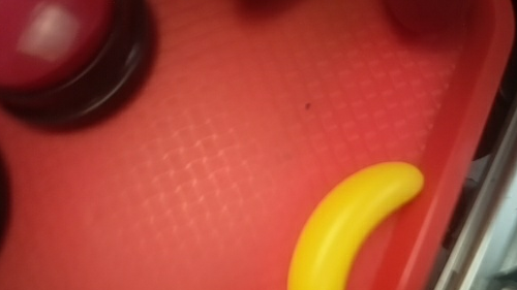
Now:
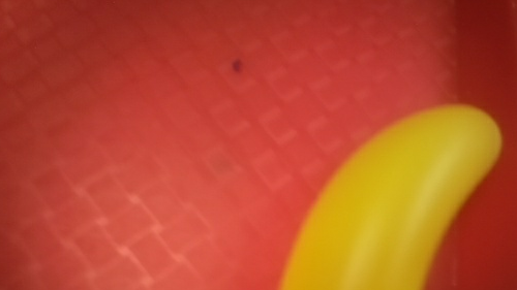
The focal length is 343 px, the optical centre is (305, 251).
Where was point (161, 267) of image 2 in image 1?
[247, 197]
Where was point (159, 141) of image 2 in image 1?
[261, 137]
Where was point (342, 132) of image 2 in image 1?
[351, 153]
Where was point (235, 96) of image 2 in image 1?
[302, 122]
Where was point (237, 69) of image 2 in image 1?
[307, 108]
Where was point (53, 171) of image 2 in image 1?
[209, 139]
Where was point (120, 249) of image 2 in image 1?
[231, 183]
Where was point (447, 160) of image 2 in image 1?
[389, 182]
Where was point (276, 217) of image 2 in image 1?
[305, 188]
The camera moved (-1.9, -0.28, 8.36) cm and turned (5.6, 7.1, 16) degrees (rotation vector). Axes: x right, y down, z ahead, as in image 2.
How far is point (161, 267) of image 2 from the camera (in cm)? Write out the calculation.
Same point in image 1: (247, 197)
Lens distortion: small
Corrected for the turn = (247, 197) rotated by (-5.6, -7.1, -16) degrees = (195, 254)
Disparity in x = 195 - 161 = 34 px
Pixels from centre = 195 - 305 = -110 px
Depth = (focal length × move right - pixels from centre × move ahead) / disparity = (343 × (-1.9) - (-110) × 8.36) / 34 = (-651.7 - (-919.6)) / 34 = 267.9 / 34 = 7.9 cm
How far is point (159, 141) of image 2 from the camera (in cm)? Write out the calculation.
Same point in image 1: (261, 137)
Lens distortion: small
Corrected for the turn = (261, 137) rotated by (-5.6, -7.1, -16) degrees = (194, 192)
Disparity in y = 192 - 141 = 51 px
Pixels from centre = 192 - 251 = -59 px
Depth = (focal length × move down - pixels from centre × move ahead) / disparity = (343 × (-0.28) - (-59) × 8.36) / 51 = (-96.04 - (-493.24)) / 51 = 397.2 / 51 = 7.8 cm
